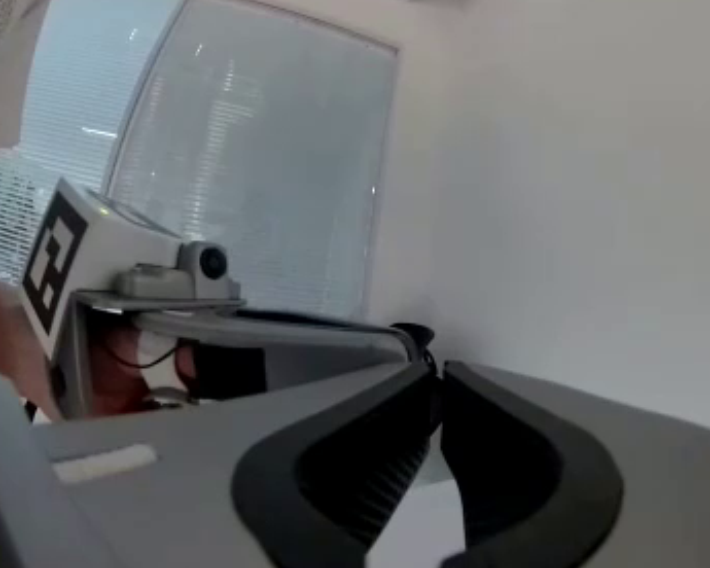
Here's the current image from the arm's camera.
**what depth is the spot at column 305, row 40 at
Options: 2.1 ft | 4.1 ft | 0.6 ft | 1.1 ft**
4.1 ft

**Say the depth of the spot at column 525, row 138.
Options: 2.8 ft | 4.8 ft | 14.8 ft | 8.5 ft**
2.8 ft

**At what distance from the camera does the spot at column 492, row 56 appear?
Options: 1.8 ft | 3.3 ft**
3.3 ft

**Report the depth value at the spot at column 309, row 58.
Options: 2.9 ft | 4.1 ft**
4.1 ft

**whats closer to the camera the spot at column 418, row 38 or the spot at column 544, row 58
Options: the spot at column 544, row 58 | the spot at column 418, row 38**
the spot at column 544, row 58

